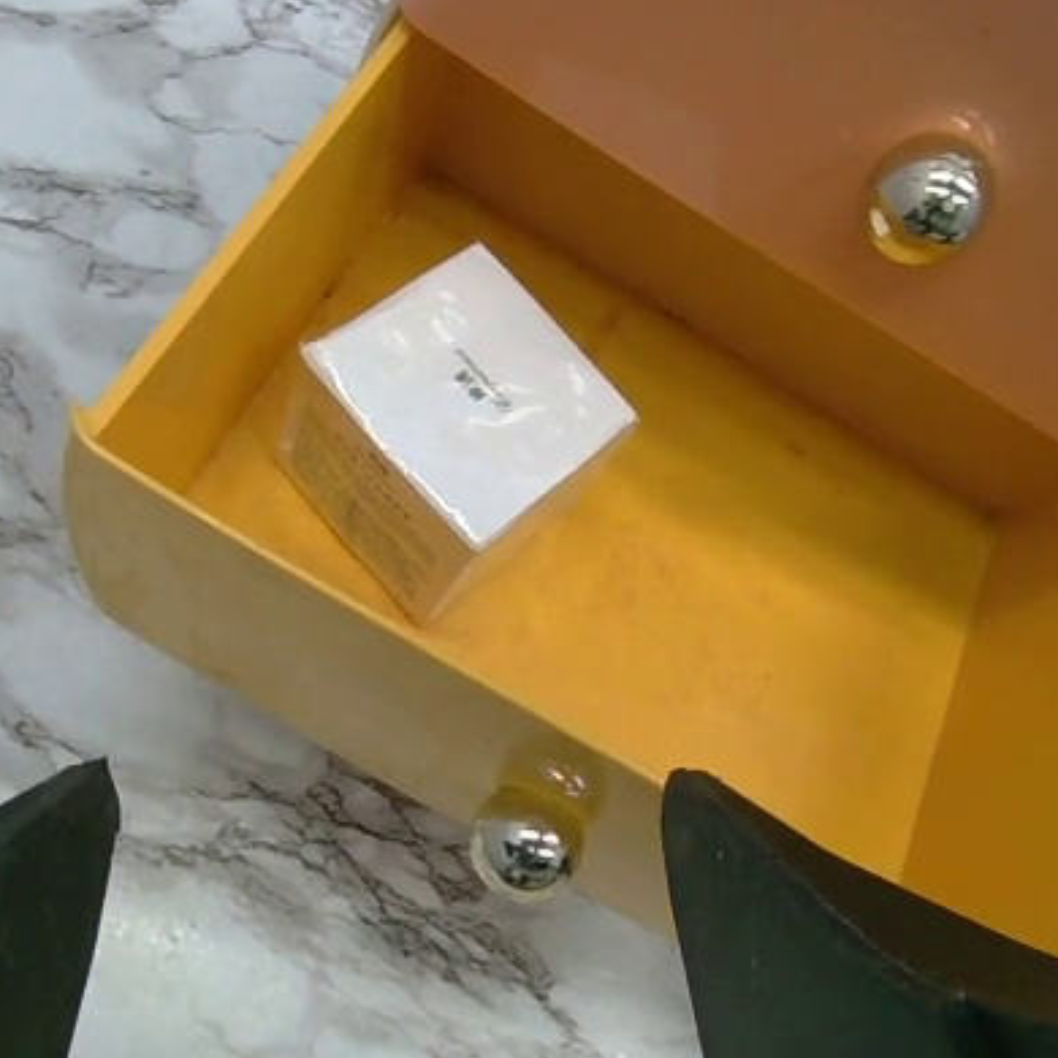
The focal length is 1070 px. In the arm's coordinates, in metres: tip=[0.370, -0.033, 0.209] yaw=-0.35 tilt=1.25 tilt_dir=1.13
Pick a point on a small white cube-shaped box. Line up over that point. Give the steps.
Small white cube-shaped box: pixel (454, 413)
Where the gripper would land: (246, 941)
Offset right in the picture: about 0.023 m
Offset up in the picture: about 0.096 m
Picture right, in the arm's axes = (cos(yaw), sin(yaw)) = (cos(-0.35), sin(-0.35)) = (0.939, -0.343)
Picture up, in the arm's axes = (-sin(yaw), cos(yaw)) = (0.343, 0.939)
Move = offset right * picture right + offset up * picture up = 0.023 * (0.939, -0.343) + 0.096 * (0.343, 0.939) = (0.055, 0.082) m
Target = tip + move = (0.370, -0.033) + (0.055, 0.082) = (0.425, 0.049) m
Distance to move = sqrt(0.055^2 + 0.082^2) = 0.099 m
Lined up to begin with (within 0.02 m)? 0.099 >= 0.02, so no
